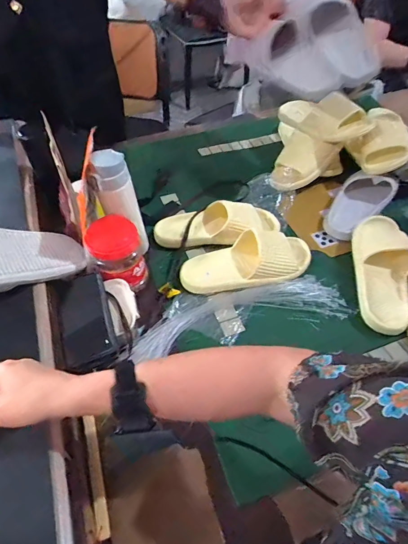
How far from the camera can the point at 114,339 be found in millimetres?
526

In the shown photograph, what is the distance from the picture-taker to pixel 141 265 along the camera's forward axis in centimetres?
64.3

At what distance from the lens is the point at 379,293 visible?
61.9 centimetres

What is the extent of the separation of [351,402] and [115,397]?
0.739 feet

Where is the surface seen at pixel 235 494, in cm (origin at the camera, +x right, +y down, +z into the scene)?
(4.2, 29.7, 47.1)

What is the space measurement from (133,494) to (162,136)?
2.715 feet

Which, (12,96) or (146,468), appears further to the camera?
(12,96)

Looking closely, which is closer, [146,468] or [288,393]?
[288,393]

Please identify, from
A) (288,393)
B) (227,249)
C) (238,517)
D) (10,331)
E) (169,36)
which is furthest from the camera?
(169,36)

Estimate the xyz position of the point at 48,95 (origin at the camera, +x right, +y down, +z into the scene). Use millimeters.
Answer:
(-385, -438, 873)

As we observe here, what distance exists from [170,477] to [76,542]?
13.4cm

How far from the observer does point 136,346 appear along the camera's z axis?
1.939ft

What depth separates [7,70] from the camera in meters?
0.84

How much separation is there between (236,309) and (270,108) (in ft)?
2.70

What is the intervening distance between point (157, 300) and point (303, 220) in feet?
2.23

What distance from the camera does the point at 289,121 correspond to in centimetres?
89.6

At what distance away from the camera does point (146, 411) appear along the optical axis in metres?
0.36

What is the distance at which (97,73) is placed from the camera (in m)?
0.90

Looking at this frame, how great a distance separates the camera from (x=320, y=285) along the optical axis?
0.67 m

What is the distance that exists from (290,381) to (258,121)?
3.424 feet

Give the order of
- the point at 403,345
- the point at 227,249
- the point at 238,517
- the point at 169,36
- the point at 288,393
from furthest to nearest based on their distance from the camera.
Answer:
1. the point at 169,36
2. the point at 227,249
3. the point at 403,345
4. the point at 238,517
5. the point at 288,393

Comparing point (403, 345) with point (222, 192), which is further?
point (222, 192)

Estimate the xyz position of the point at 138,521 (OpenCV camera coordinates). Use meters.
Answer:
(-0.083, 0.317, 0.449)
